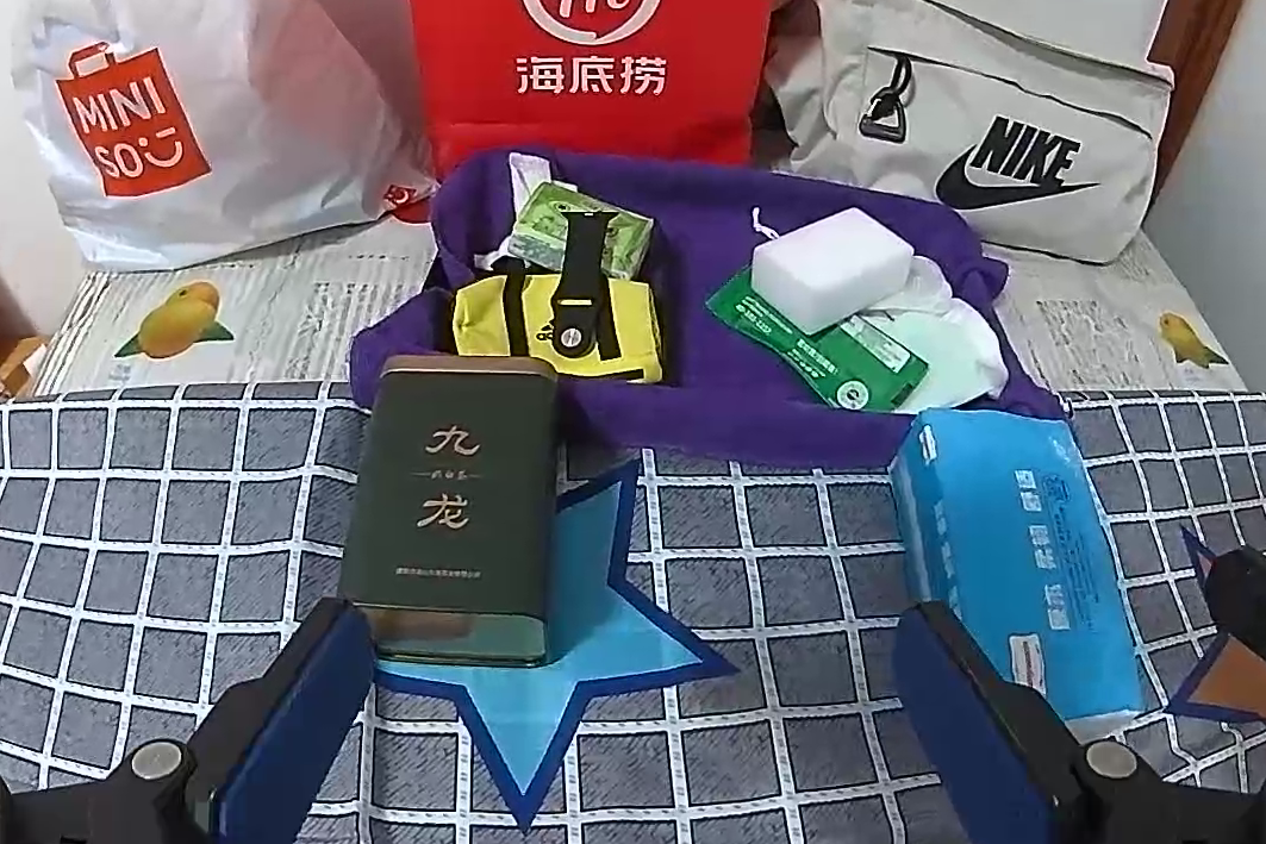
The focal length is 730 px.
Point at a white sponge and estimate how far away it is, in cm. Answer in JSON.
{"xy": [831, 269], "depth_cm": 37.2}
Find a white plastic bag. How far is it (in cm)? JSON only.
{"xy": [158, 61], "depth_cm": 29.4}
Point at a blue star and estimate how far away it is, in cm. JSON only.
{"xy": [575, 668], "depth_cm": 29.4}
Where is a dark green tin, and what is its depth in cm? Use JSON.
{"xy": [450, 513], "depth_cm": 26.7}
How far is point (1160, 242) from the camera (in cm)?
65.7
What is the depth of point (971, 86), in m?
0.435
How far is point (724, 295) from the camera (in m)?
0.425
